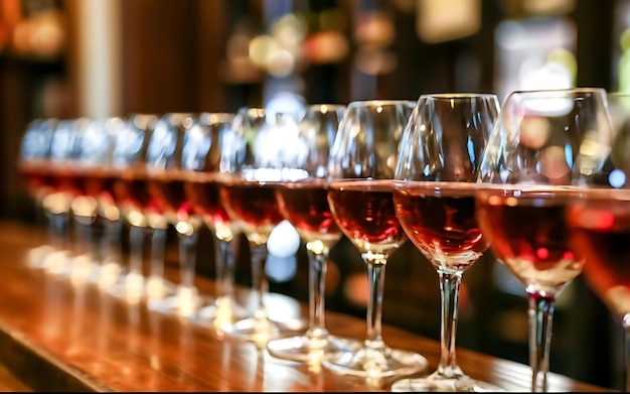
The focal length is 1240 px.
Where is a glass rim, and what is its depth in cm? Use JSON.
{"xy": [560, 91], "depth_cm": 74.5}
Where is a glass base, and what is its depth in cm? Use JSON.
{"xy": [376, 363], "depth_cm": 89.2}
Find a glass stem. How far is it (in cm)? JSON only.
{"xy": [449, 322], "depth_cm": 81.9}
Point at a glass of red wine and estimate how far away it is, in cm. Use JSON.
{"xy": [369, 223], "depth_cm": 87.8}
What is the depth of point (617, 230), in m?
0.626
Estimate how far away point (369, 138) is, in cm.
89.5
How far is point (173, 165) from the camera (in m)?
1.164
